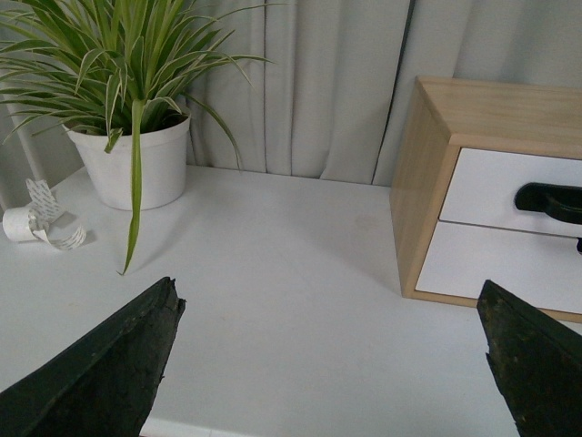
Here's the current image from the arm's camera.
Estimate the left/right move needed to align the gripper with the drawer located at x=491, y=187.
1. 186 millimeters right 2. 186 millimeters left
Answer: 1
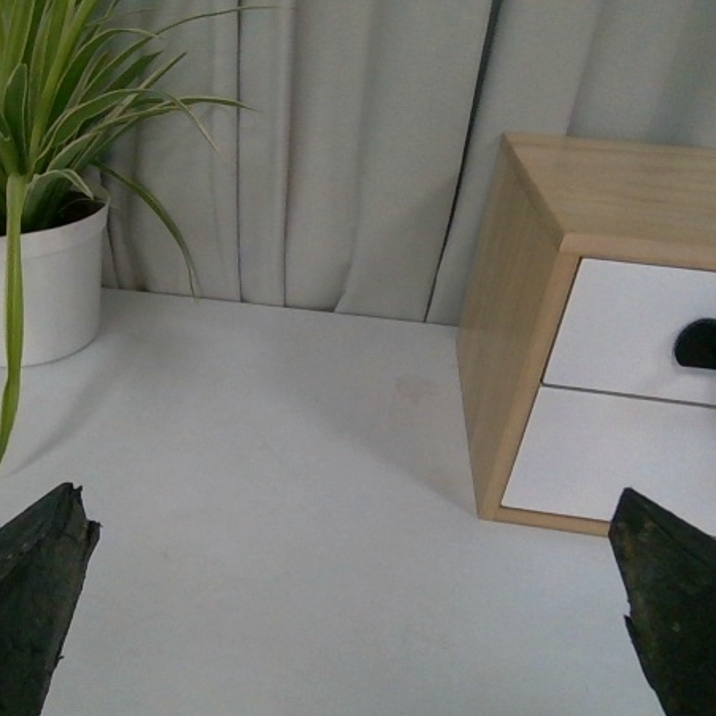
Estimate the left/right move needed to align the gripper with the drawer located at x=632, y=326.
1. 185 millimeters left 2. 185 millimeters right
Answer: 2
